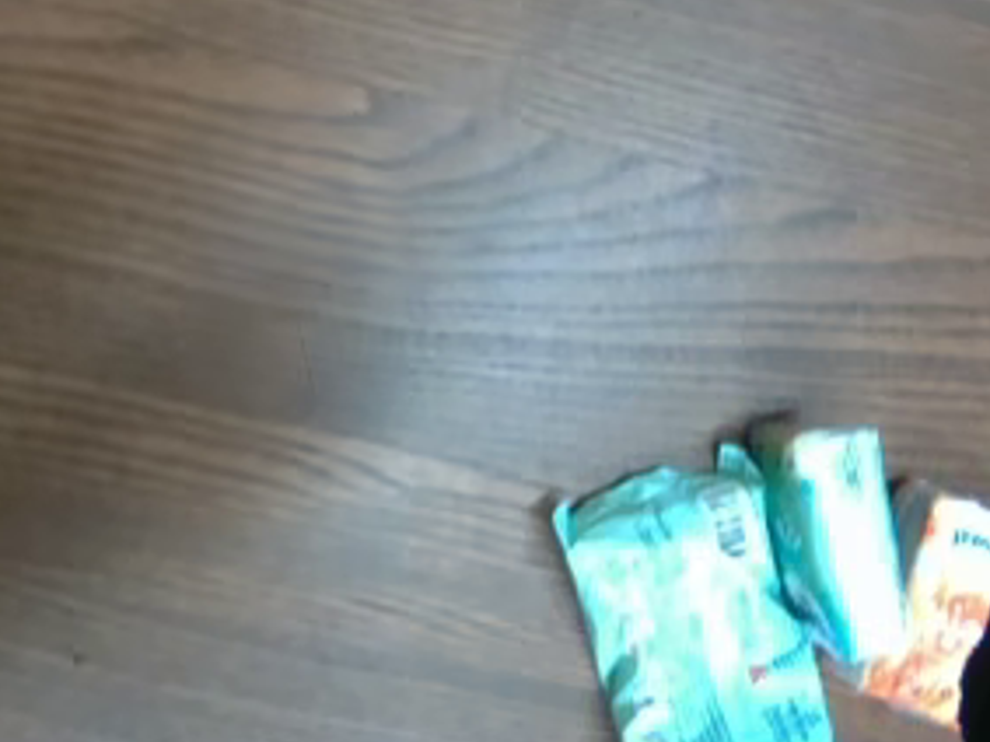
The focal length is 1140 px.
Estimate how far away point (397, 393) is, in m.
0.405
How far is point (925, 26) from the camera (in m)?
0.431
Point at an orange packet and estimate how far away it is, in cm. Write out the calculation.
Position in the image: (974, 554)
Endpoints: (901, 704), (979, 502)
Apparent size = √((979 − 901)² + (704 − 502)²) = 217 px
Real size ≈ 7.6 cm
Distance from the camera = focal length × real size / apparent size = 1140 × 7.6 / 217 = 39.9 cm
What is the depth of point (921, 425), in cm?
42.6
